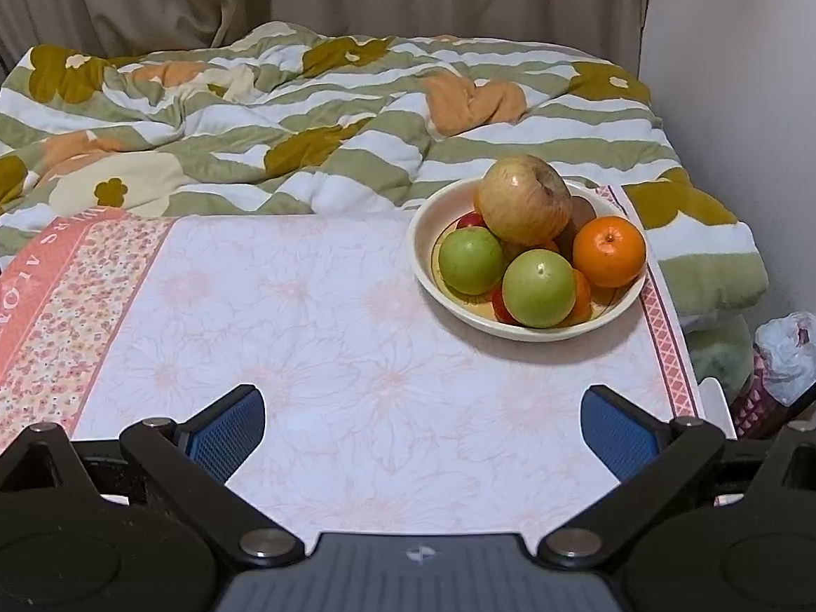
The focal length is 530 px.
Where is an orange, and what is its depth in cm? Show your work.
Location: (609, 252)
Opposite edges: (586, 223), (633, 281)
Size in pixels = √((633 - 586)² + (281 - 223)²) = 75 px
Actual size ≈ 5.8 cm
Distance from the camera = focal length × actual size / size in pixels = 530 × 5.8 / 75 = 41.0 cm
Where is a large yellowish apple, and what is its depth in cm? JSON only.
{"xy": [524, 207], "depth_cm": 37.6}
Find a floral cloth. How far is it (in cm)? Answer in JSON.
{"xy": [341, 354], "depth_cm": 38.6}
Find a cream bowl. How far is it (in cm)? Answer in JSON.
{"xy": [500, 328], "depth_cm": 35.7}
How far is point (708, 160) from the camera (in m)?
1.01
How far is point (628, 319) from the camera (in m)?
0.40
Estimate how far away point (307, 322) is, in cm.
40.8
